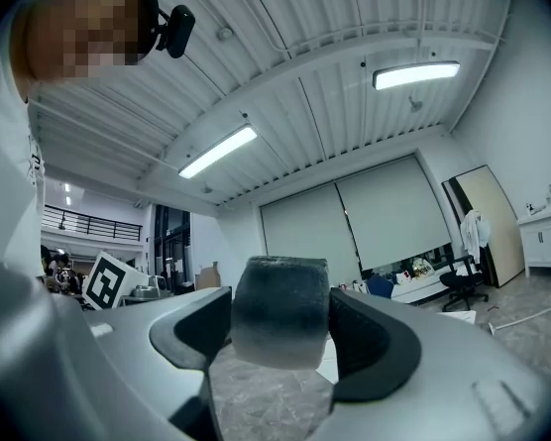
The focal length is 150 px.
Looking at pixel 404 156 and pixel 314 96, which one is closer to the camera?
pixel 314 96

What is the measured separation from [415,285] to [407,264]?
428 millimetres

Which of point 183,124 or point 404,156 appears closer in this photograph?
point 183,124

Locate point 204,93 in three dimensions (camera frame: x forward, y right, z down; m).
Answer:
(1.189, -0.752, -1.308)

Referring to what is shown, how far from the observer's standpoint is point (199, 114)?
1413mm

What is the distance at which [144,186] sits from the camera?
208.3 centimetres

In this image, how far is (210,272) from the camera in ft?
12.145

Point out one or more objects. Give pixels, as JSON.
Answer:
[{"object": "grey block", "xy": [278, 307]}]

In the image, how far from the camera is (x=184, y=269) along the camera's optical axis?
477.6 centimetres

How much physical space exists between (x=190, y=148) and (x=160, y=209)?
6488 millimetres

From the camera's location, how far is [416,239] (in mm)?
2045

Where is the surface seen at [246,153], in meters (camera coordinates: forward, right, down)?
(2.224, -0.468, -1.063)

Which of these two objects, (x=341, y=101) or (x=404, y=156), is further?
(x=404, y=156)

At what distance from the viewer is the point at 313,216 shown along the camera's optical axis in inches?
118.85

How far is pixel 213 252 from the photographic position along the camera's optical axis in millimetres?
3841

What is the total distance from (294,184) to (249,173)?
37.40 inches

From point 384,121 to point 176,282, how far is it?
7427 mm

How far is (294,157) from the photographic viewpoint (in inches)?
100.59
